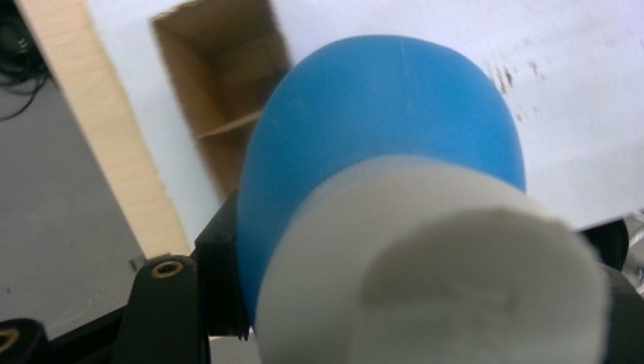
Given 0.5m, is the spot at pixel x=178, y=50 nearer the camera than that?

Yep

Tell me the distance from the camera to the spot at pixel x=202, y=152.

0.282m

depth from camera for the spot at pixel x=140, y=220

0.493m

